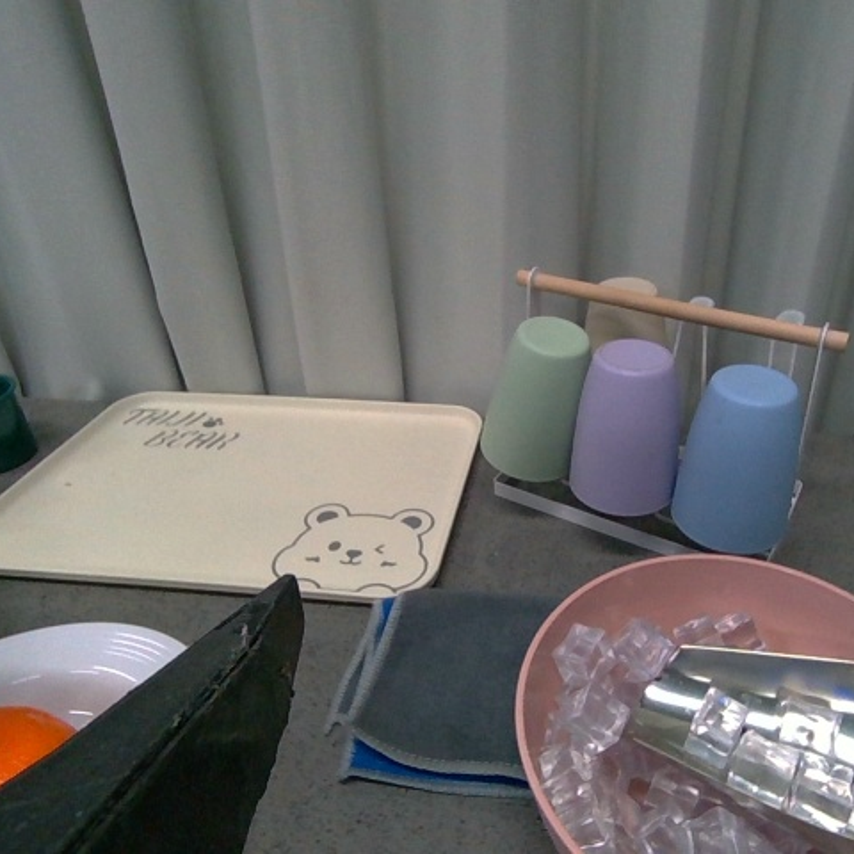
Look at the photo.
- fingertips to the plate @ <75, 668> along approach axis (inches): 8.5
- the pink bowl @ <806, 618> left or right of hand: right
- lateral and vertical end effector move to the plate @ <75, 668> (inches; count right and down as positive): [-10.8, 10.3]
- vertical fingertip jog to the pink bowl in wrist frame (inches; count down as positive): 8.1
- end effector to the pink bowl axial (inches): 8.0
